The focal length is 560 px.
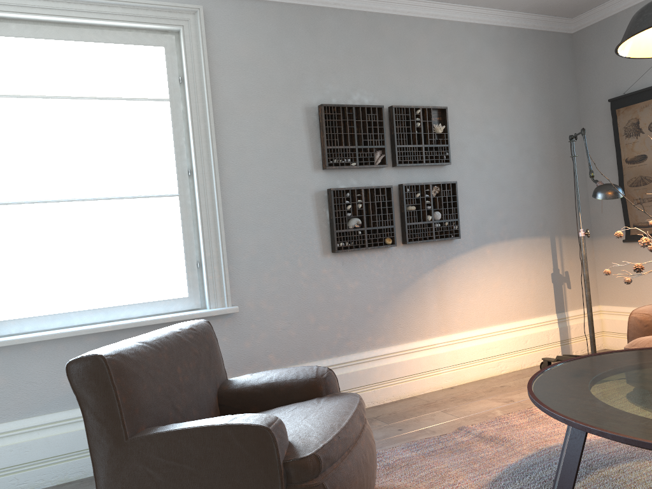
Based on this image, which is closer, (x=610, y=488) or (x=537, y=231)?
(x=610, y=488)

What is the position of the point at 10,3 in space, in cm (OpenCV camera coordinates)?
(-163, -122, 291)

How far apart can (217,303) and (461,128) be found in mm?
2216

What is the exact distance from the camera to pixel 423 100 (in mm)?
4046

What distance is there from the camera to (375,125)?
380 cm

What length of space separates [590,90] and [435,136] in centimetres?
162

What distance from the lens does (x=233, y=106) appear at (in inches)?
135

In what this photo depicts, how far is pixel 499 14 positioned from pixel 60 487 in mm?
4267

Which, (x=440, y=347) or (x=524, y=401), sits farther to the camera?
(x=440, y=347)

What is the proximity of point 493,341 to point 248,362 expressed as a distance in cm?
188

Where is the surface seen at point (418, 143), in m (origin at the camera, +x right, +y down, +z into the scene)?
(0.65, -0.69, 3.99)

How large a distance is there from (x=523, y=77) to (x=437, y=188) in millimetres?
1305

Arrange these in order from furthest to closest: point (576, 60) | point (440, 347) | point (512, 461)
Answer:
point (576, 60) > point (440, 347) > point (512, 461)

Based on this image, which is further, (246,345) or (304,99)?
(304,99)

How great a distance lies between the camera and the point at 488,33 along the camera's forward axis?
4.35m

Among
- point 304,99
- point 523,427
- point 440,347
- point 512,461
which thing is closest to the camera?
point 512,461

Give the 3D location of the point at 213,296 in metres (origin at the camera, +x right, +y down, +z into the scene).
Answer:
(-0.66, 0.32, 3.30)

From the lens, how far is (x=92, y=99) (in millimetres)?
3117

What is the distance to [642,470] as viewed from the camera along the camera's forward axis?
235 centimetres

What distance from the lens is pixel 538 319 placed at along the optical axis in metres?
4.41

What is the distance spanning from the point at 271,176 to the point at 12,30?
158 cm

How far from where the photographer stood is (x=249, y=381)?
250 cm

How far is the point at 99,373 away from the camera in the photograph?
192 cm
